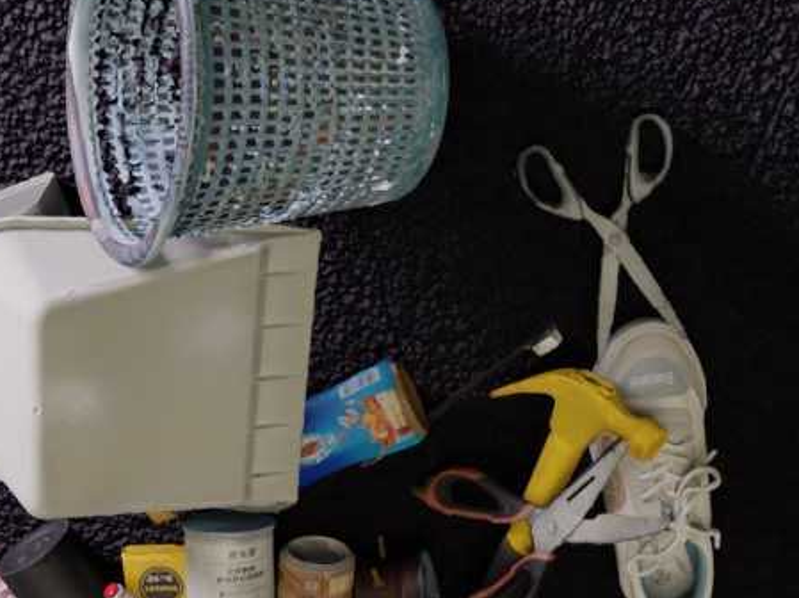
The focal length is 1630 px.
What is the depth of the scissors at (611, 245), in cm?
113.9
